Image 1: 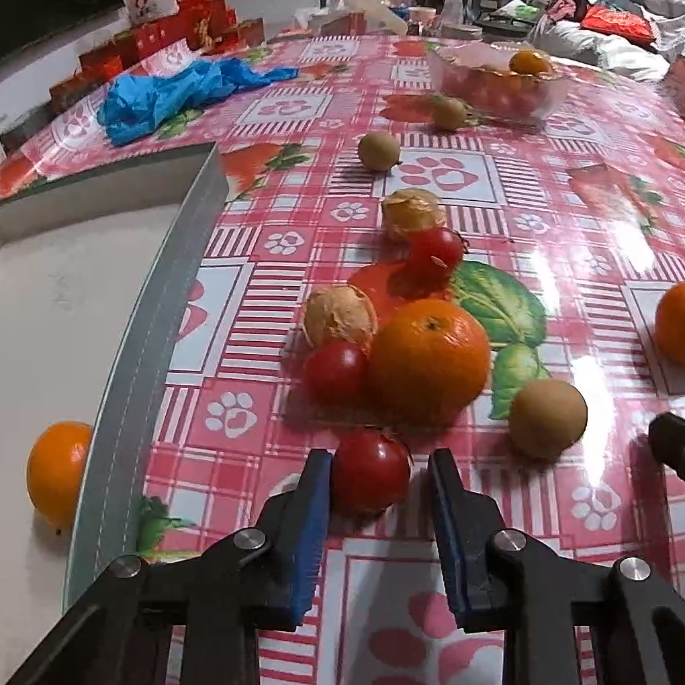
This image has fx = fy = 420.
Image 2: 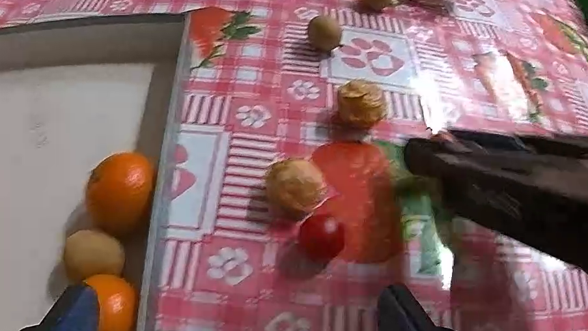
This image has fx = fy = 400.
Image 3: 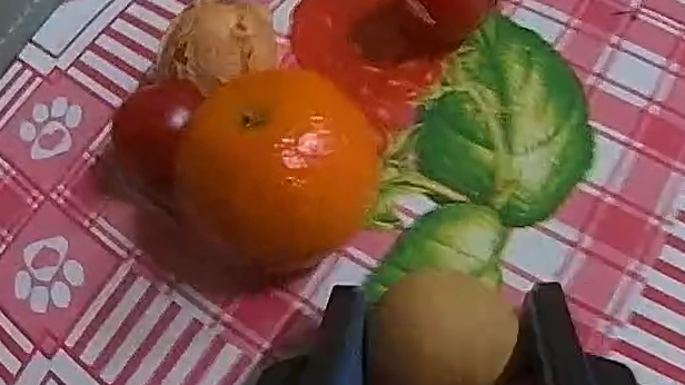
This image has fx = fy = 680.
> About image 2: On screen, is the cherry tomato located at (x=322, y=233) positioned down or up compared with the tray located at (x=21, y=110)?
Down.
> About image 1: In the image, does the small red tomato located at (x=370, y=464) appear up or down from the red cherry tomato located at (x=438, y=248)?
Down.
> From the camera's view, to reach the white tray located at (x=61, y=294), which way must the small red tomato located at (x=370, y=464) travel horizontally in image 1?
Left.
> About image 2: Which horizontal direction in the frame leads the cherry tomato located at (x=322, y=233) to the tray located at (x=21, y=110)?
Left.
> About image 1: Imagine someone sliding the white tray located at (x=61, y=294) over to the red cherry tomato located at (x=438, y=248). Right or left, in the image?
Right.
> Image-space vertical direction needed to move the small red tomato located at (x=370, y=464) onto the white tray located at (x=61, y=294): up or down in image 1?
Up.
